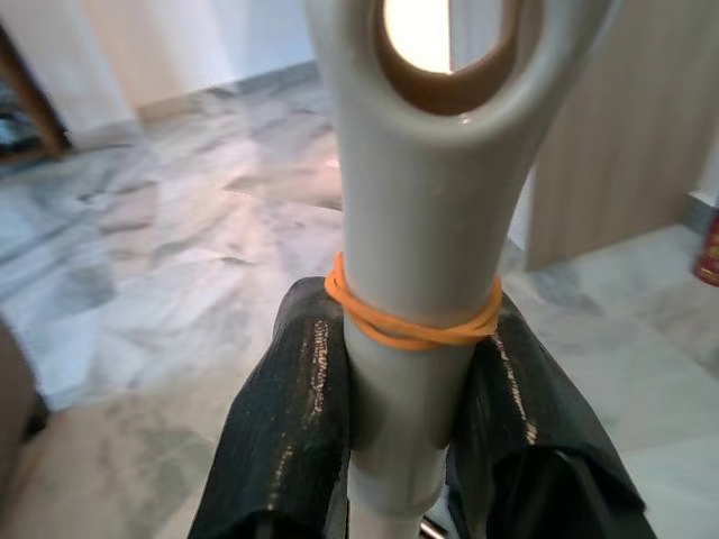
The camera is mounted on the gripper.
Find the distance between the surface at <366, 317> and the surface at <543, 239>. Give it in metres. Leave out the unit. 1.101
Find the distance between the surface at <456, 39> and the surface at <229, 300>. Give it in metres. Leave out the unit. 0.867
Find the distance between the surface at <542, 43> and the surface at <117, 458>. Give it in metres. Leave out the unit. 1.077
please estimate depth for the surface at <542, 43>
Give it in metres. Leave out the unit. 0.067
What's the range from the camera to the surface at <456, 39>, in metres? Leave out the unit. 1.094
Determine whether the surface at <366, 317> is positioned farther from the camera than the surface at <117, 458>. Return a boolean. False
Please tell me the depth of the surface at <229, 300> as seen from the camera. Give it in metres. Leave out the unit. 1.221
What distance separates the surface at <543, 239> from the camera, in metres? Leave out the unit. 1.075
